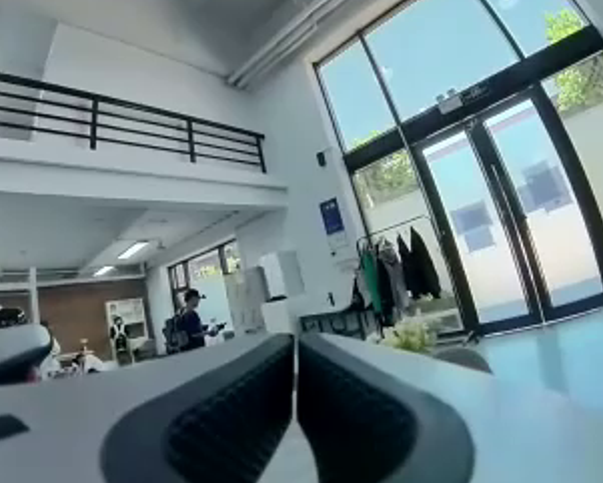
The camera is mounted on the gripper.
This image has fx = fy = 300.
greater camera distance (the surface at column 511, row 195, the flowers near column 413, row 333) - The surface at column 511, row 195.
